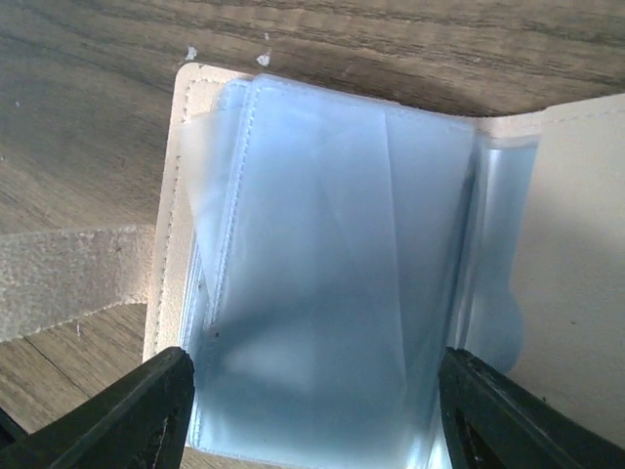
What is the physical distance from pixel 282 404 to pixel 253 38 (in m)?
0.118

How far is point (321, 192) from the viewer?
91 mm

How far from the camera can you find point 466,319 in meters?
0.100

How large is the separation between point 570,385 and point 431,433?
3.6 cm

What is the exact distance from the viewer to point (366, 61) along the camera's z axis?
117 millimetres

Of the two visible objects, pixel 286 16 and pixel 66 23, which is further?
pixel 66 23

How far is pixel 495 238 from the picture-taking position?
0.098 metres

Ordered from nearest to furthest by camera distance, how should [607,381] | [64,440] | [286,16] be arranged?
[64,440]
[607,381]
[286,16]

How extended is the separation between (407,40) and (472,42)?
0.018 m

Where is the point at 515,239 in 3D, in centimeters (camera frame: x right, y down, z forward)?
(5.2, 0.1, 9.6)

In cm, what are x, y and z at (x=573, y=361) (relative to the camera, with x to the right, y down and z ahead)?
(6.0, 2.9, 8.6)

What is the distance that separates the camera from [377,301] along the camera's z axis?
9.4cm

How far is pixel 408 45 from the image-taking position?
111mm

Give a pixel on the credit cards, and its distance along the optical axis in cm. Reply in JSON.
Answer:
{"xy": [332, 254], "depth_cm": 9.3}

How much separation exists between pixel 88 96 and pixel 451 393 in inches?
7.21

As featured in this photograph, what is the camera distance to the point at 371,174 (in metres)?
0.090

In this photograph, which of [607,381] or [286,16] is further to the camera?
[286,16]

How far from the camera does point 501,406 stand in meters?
0.067
